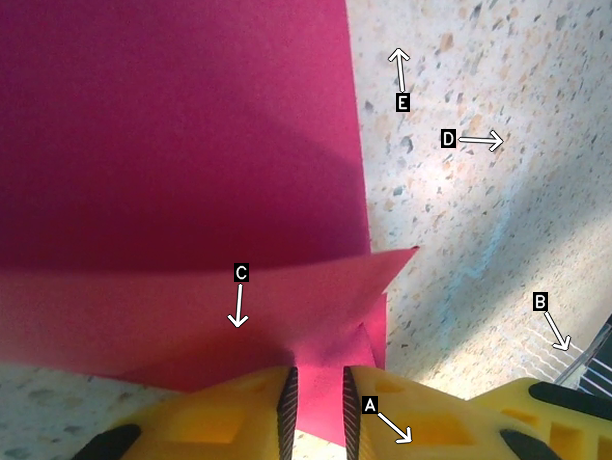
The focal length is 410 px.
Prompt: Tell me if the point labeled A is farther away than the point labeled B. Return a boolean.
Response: false

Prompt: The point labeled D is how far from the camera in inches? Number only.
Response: 4.1

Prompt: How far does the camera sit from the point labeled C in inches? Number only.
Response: 2.9

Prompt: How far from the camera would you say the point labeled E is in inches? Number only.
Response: 2.6

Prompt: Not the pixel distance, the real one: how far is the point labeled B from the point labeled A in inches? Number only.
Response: 15.2

